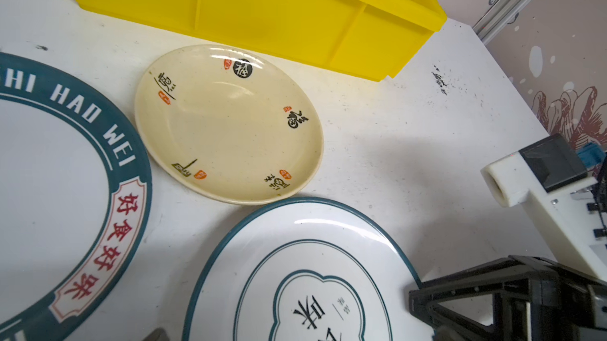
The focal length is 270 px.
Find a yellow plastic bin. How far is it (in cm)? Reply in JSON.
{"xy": [345, 13], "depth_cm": 27.1}
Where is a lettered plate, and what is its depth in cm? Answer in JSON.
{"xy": [228, 123], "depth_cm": 23.3}
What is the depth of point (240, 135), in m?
0.233
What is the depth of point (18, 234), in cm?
14.1
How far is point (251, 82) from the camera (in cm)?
26.1
